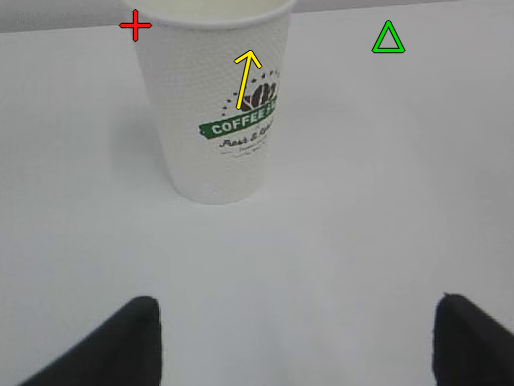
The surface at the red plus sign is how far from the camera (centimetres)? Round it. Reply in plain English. It's 24 cm away.
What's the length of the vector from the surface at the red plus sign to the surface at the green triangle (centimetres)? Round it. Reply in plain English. roughly 31 cm
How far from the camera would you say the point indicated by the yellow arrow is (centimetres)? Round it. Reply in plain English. It's about 24 cm away.
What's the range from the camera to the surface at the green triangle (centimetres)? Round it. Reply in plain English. Close to 48 cm.
